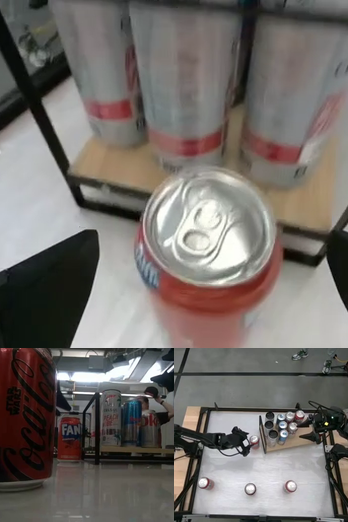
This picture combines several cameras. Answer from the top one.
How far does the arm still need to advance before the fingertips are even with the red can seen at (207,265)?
0.007 meters
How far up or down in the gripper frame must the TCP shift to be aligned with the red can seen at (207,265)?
down 0.013 meters
